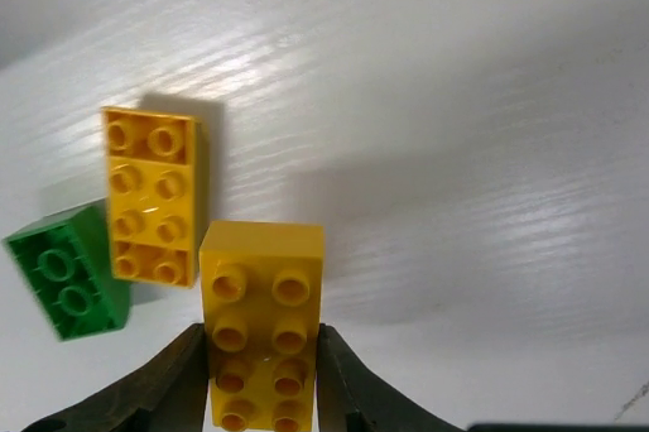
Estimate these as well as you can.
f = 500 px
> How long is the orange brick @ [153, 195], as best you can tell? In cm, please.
6.2 centimetres.
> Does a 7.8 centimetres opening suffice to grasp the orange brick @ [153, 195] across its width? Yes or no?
Yes.
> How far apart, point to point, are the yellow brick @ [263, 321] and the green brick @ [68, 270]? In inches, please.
3.9 inches.
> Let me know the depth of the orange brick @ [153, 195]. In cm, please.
17.2 centimetres.
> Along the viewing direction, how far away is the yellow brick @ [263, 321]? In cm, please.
13.3 centimetres.
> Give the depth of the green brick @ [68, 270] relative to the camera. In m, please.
0.193 metres.
